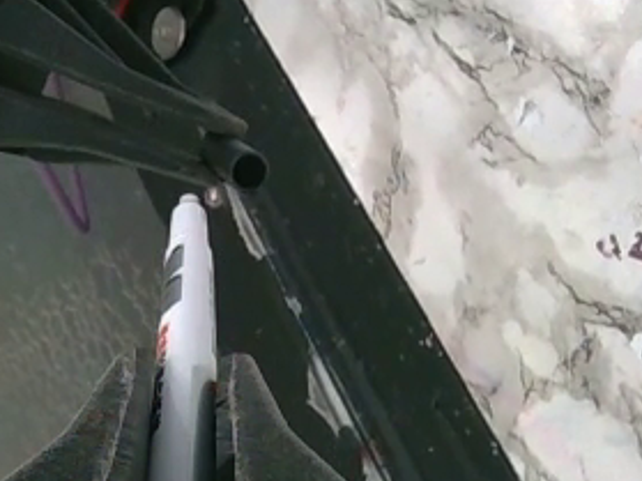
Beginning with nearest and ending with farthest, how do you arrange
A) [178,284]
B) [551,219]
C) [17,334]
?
[178,284] → [551,219] → [17,334]

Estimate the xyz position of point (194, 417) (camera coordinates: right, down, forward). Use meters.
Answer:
(-0.018, 0.024, 0.123)

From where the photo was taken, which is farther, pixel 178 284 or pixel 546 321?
pixel 546 321

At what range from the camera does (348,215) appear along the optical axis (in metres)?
0.426

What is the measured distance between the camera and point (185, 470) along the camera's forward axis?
11.1 centimetres

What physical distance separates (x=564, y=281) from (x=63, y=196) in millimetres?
370

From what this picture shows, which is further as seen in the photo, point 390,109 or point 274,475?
point 390,109

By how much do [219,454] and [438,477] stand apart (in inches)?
12.06

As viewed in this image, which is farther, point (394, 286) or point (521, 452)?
point (394, 286)

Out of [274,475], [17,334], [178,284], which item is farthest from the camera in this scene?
[17,334]

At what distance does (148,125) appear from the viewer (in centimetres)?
25.6

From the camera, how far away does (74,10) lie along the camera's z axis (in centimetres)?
27.6

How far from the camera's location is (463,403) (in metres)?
0.382

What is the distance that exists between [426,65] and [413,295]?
99mm

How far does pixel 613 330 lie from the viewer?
0.335m

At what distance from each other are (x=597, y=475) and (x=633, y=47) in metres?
0.155

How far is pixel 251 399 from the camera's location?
11.6 centimetres

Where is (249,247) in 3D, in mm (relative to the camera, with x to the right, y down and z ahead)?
(-38, 4, 468)

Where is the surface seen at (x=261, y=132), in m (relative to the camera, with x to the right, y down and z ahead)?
(-0.032, -0.056, 0.467)

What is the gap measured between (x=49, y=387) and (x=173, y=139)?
0.417 meters

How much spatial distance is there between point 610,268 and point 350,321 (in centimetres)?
13.0

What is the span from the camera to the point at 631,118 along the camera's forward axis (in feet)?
1.084

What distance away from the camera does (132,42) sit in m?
0.280
